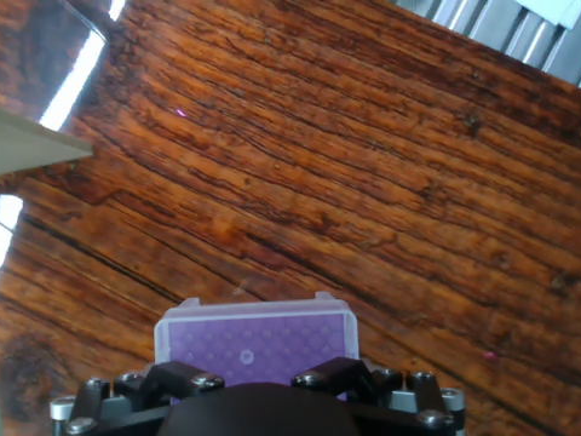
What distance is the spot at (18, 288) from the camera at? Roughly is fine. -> Roughly 54 centimetres.
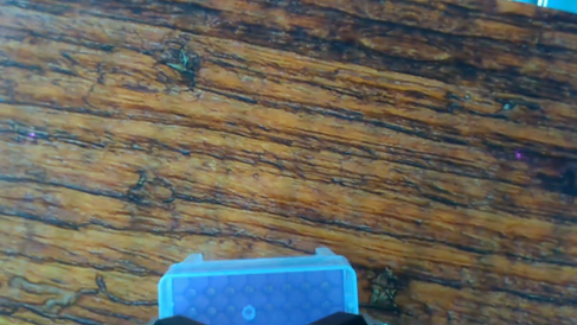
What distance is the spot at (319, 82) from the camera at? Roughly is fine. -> Roughly 32 centimetres.
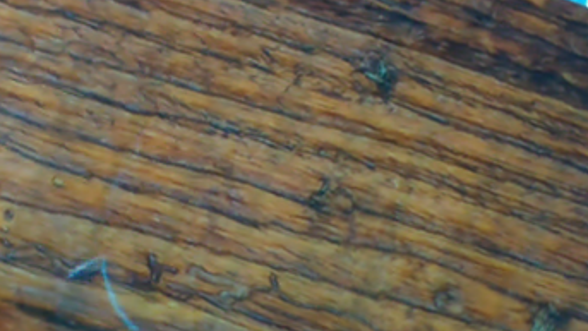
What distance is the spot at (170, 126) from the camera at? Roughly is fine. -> Roughly 44 centimetres.
